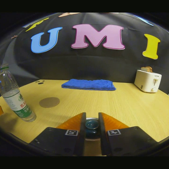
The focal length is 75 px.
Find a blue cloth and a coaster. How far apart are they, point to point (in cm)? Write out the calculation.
Blue cloth: pixel (88, 84), depth ≈ 54.3 cm
Coaster: pixel (49, 102), depth ≈ 31.4 cm
Difference across the image ≈ 20.9 cm
Depth difference = 54.3 − 31.4 = 22.9 cm
Distance = √(difference across the image² + depth difference²) = √(20.9² + 22.9²) = 31.0 cm
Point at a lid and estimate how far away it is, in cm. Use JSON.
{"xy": [91, 123], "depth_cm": 10.9}
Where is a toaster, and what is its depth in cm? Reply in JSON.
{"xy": [147, 80], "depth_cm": 39.7}
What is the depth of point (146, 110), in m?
0.244
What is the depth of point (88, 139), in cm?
9.1
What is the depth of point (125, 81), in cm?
64.1
